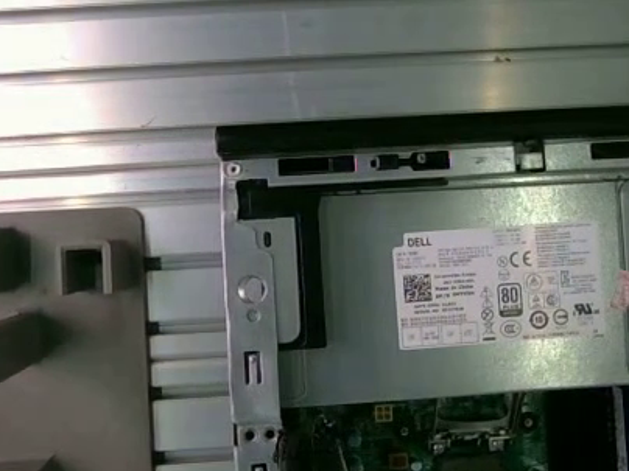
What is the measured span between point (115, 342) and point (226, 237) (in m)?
0.195

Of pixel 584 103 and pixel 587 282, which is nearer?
pixel 587 282

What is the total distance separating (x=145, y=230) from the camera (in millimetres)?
376

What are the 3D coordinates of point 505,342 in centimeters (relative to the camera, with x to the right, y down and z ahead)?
(7.0, 3.9, 23.2)

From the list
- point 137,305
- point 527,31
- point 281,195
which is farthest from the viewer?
point 527,31

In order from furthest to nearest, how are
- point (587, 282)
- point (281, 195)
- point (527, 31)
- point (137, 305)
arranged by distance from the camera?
point (527, 31)
point (137, 305)
point (587, 282)
point (281, 195)

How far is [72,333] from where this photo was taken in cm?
36.6

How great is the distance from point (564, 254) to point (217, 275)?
8.36 inches

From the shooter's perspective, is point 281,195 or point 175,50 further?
point 175,50

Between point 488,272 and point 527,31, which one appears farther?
point 527,31

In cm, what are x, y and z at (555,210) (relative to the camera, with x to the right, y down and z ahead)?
(8.9, -0.9, 23.3)

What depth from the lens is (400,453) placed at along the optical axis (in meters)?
0.368

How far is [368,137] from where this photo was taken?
0.709ft

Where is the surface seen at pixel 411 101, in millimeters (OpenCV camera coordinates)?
(61, -85, 391)

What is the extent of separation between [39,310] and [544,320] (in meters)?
0.284

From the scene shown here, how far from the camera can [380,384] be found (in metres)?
0.228

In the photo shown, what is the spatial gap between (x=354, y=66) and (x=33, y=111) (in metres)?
0.203

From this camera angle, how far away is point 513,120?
0.221 m

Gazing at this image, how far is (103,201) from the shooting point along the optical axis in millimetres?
374

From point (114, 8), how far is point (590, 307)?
0.316 m

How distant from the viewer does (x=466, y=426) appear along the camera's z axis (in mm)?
373

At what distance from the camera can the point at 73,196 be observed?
1.223 feet
